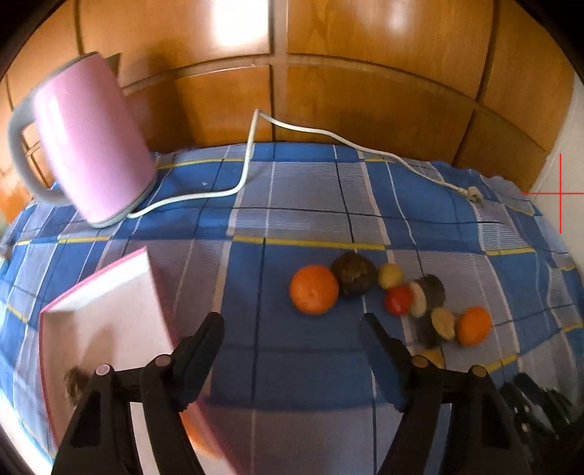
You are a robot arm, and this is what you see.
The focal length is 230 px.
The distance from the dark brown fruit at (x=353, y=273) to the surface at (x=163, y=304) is 16.3 cm.
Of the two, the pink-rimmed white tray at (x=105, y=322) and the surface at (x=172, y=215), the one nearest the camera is the pink-rimmed white tray at (x=105, y=322).
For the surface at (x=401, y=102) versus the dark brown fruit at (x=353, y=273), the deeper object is the surface at (x=401, y=102).
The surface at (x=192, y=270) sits 20.2 cm from the camera.
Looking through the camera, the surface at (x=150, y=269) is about 16.9 cm away.
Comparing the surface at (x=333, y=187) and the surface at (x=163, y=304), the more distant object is the surface at (x=333, y=187).
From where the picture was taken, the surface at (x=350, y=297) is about 19.0 cm away.
